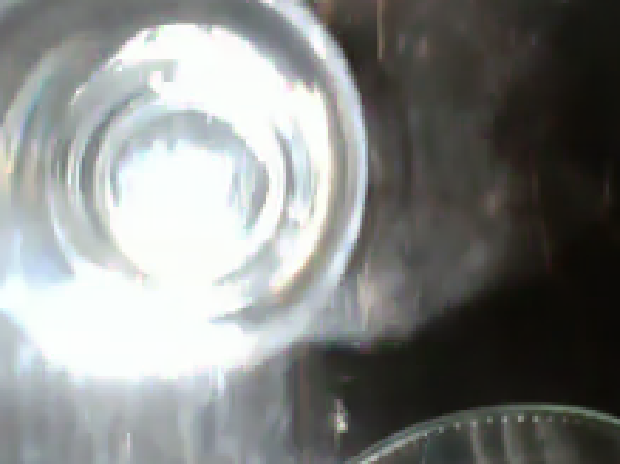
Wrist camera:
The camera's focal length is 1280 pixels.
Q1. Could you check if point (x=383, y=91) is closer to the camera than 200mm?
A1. No.

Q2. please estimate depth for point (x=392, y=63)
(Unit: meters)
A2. ~0.389m.

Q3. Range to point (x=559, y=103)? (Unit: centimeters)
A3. ~38.9cm.

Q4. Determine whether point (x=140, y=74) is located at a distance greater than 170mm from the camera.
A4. Yes.

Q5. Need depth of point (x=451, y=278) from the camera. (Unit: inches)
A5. ~15.3in.

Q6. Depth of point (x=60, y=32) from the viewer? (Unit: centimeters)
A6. ~29.7cm.

